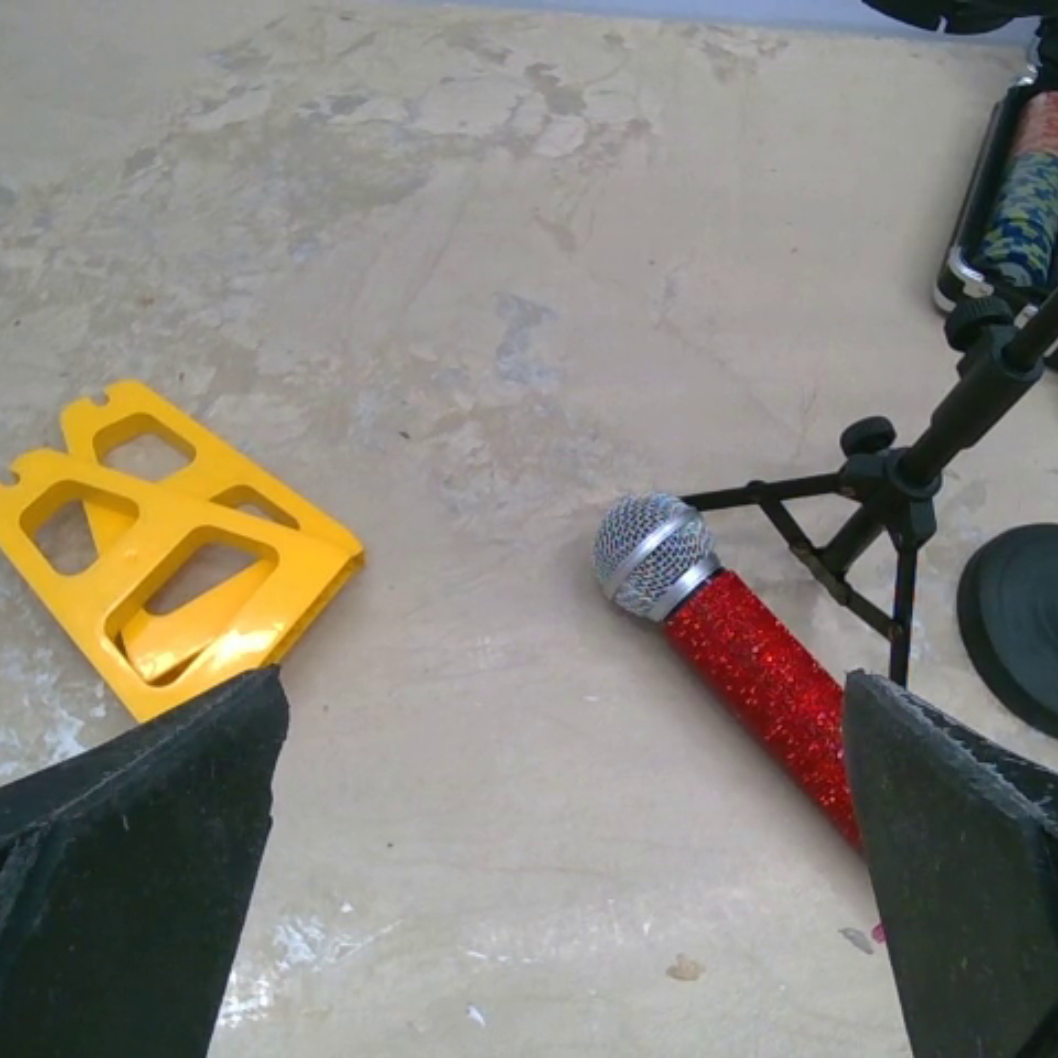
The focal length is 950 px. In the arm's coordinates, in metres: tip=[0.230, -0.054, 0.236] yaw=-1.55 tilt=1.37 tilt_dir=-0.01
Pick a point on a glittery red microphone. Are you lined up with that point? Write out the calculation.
Glittery red microphone: at (666, 583)
Going straight down, the gripper lands at: (467, 916)
Error right in the image ≈ 0.066 m
Error up in the image ≈ 0.120 m
Image right, in the arm's axes = (cos(yaw), sin(yaw)) = (cos(-1.55), sin(-1.55)) = (0.021, -1.000)
Image up, in the arm's axes = (-sin(yaw), cos(yaw)) = (1.000, 0.021)
Move = error right * image right + error up * image up = 0.066 * (0.021, -1.000) + 0.120 * (1.000, 0.021) = (0.121, -0.063) m
New position = tip + move = (0.230, -0.054) + (0.121, -0.063) = (0.351, -0.117) m
Distance to move = sqrt(0.121^2 + (-0.063)^2) = 0.136 m
Lined up (within 0.02 m)? 0.136 >= 0.02, so no
